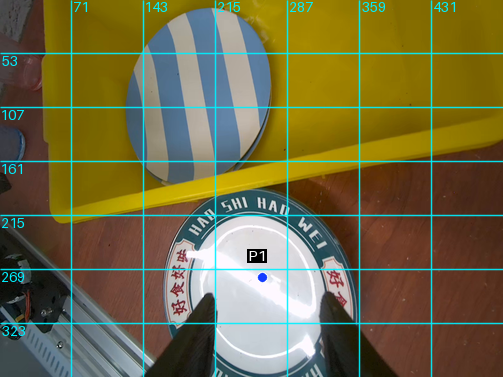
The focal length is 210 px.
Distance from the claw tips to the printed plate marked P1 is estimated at six inches.
